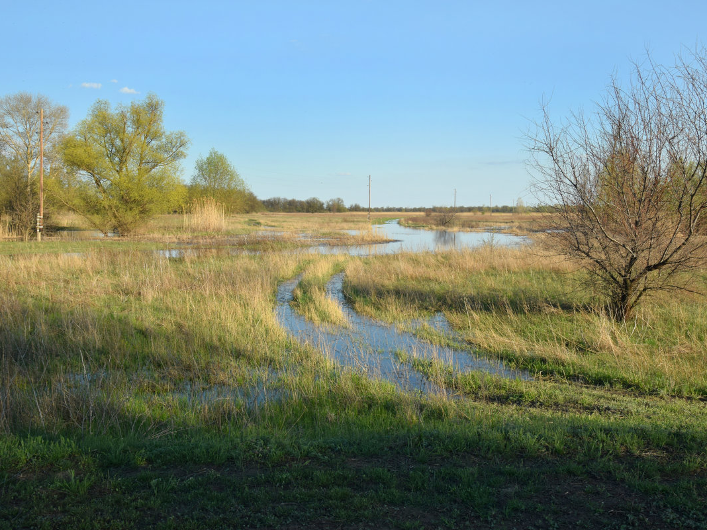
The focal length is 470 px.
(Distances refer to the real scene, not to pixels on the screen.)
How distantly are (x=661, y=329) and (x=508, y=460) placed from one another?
729cm

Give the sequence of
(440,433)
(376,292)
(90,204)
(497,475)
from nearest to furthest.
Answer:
(497,475) < (440,433) < (376,292) < (90,204)

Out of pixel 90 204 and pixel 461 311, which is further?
pixel 90 204

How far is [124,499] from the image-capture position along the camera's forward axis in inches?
137

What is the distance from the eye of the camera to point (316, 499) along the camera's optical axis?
3.56 metres

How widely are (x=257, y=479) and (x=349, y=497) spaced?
0.81 metres

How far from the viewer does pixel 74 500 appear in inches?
137

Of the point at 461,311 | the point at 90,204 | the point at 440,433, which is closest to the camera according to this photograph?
the point at 440,433

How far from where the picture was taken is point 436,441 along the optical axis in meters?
4.66

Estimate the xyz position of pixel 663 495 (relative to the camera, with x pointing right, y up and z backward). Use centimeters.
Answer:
(242, -180, -363)

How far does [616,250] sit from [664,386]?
12.0 feet

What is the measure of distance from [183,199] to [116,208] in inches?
206

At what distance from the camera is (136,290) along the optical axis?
13.2m

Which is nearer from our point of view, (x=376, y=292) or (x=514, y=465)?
(x=514, y=465)

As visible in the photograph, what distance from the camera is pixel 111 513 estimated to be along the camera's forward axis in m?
3.31

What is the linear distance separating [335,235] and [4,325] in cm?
3568

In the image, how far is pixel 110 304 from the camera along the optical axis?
11795 millimetres

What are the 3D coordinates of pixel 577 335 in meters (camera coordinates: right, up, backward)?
(4.58, -1.45, -9.51)

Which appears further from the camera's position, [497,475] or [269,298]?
[269,298]

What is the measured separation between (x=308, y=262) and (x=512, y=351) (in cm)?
1481

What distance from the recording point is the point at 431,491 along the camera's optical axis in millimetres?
3689

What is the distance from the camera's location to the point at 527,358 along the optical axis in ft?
28.1

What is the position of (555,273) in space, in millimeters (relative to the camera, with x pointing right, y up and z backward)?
(7586, -327, -17505)
